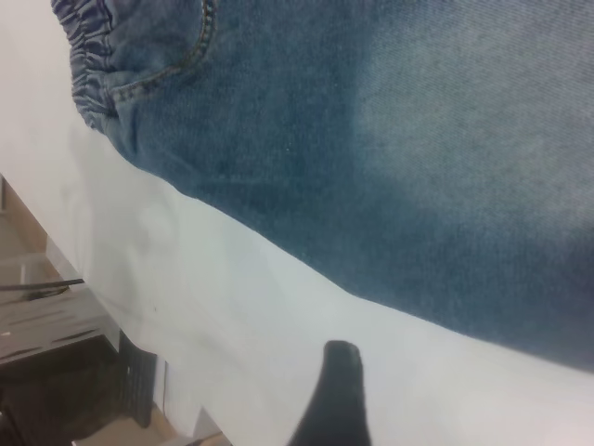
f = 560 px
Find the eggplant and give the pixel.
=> not in view
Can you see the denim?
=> yes
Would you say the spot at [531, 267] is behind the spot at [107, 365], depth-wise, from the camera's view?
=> no
